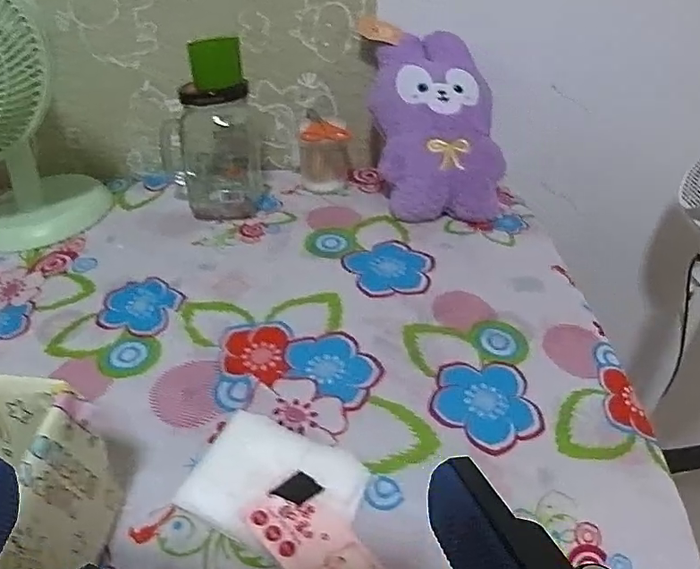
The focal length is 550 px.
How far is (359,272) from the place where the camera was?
0.486 m

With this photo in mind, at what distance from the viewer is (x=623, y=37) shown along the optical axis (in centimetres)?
60.1

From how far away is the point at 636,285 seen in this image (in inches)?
32.01

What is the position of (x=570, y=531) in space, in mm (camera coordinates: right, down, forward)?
(133, 135, 276)

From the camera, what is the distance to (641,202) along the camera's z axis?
2.400ft

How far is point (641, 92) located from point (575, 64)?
0.112 metres

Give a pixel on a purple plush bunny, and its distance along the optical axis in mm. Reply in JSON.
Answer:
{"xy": [441, 129], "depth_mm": 541}

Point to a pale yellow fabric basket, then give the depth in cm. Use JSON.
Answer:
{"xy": [65, 487], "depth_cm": 20.8}

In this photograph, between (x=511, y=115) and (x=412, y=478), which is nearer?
(x=412, y=478)

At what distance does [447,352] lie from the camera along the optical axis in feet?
1.312

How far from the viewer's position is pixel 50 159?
2.133 ft

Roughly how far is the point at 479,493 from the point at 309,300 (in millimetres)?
354

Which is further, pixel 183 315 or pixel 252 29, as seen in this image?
pixel 252 29

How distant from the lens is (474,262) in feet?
1.655

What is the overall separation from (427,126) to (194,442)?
382mm

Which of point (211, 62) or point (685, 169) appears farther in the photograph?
point (685, 169)

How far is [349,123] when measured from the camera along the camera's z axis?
0.659 metres

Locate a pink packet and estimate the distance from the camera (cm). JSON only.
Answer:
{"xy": [334, 556], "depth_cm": 24.6}

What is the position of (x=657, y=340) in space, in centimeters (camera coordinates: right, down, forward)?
(56.1, 8.9, 87.7)

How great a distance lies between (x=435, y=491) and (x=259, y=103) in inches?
23.61
